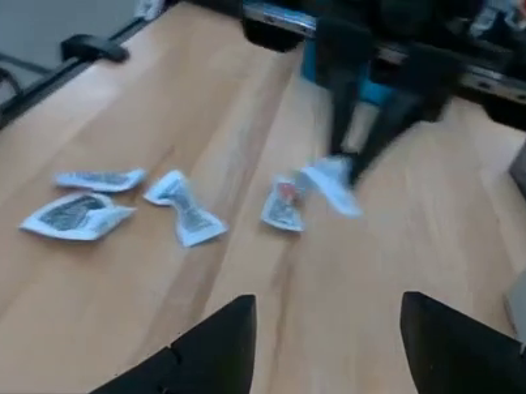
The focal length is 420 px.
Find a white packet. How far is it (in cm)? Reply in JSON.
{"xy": [80, 215], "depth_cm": 26.1}
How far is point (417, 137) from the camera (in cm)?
49.2
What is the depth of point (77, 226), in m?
0.25
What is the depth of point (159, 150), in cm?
34.2
